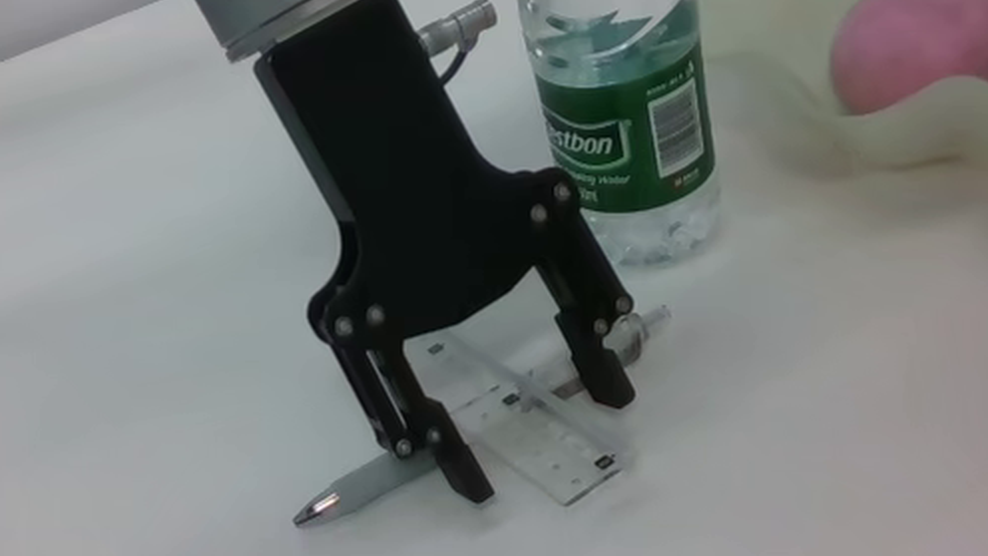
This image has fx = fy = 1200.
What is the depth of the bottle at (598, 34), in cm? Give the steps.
Actual size ≈ 5.8 cm
Endpoints: (525, 43), (698, 23)
Apparent size = √((698 − 525)² + (43 − 23)²) = 174 px
Depth = focal length × actual size ÷ apparent size = 1200 × 5.8 ÷ 174 = 40.0 cm
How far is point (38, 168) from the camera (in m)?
0.665
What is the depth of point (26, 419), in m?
0.484
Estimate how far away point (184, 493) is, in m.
0.423
